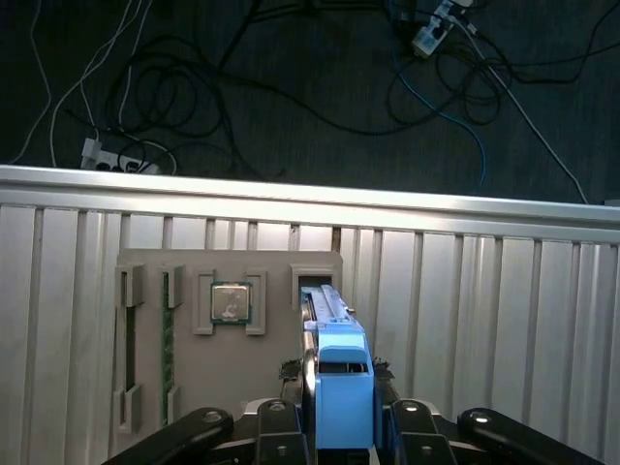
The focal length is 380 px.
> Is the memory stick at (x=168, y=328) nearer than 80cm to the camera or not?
yes
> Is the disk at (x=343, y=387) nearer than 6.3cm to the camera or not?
no
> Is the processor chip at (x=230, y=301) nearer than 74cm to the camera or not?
yes
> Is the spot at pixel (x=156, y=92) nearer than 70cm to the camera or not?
no
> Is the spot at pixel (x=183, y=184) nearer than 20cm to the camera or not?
no
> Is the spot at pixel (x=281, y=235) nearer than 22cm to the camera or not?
no
